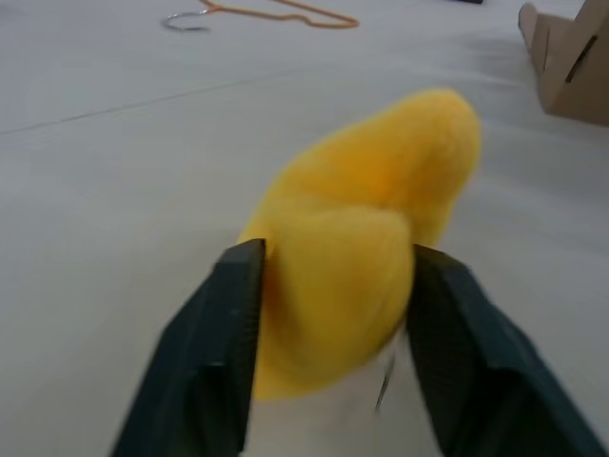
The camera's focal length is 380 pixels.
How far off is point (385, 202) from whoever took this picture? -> Its depth is about 98 mm.
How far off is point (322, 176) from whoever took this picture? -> Its depth is about 103 mm.
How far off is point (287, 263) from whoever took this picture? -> Its depth is about 85 mm.
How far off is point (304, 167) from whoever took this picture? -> Its depth is about 108 mm.
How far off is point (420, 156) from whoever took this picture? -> Its depth is about 94 mm.
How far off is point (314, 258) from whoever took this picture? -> Its depth is about 79 mm.
